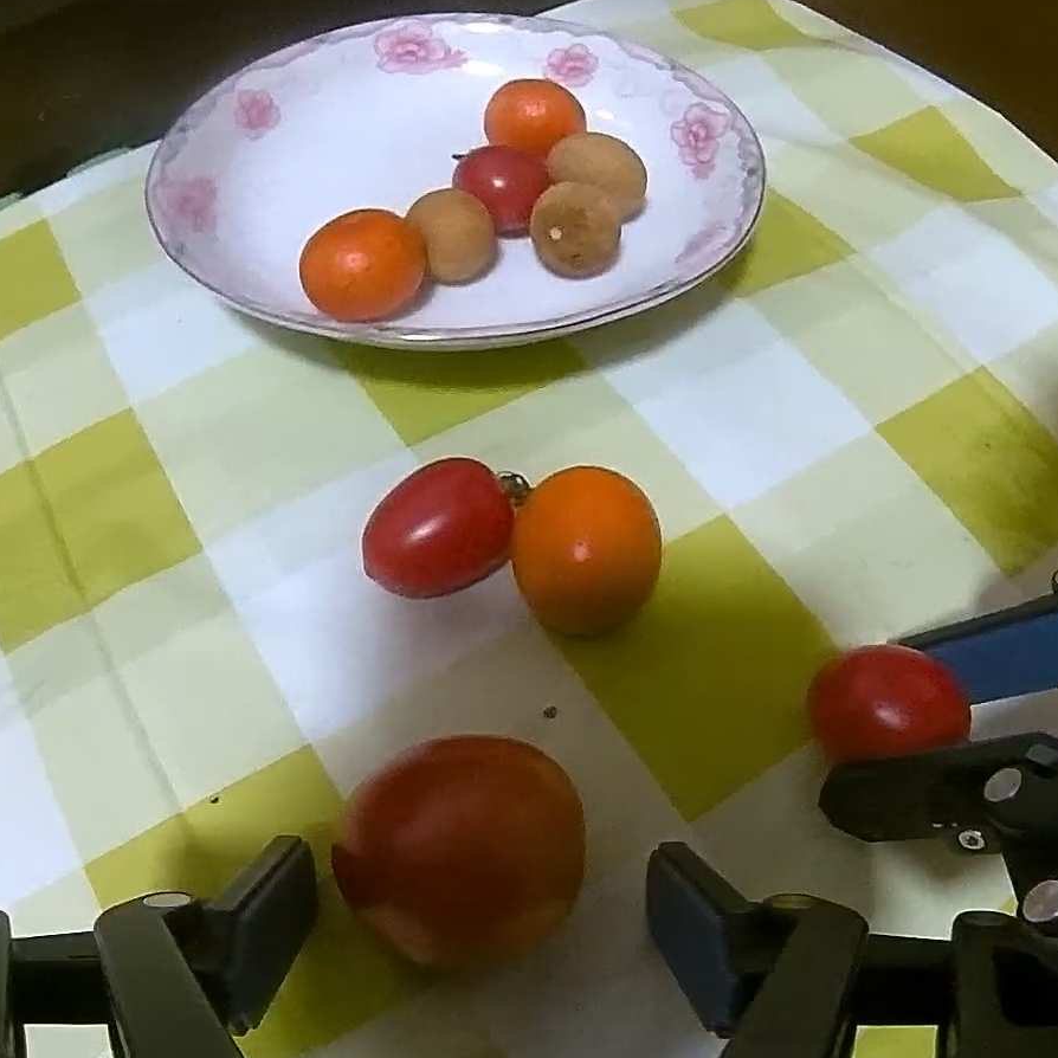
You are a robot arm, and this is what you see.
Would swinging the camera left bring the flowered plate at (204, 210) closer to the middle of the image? yes
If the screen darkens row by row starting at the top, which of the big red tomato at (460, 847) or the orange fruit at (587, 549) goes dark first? the orange fruit
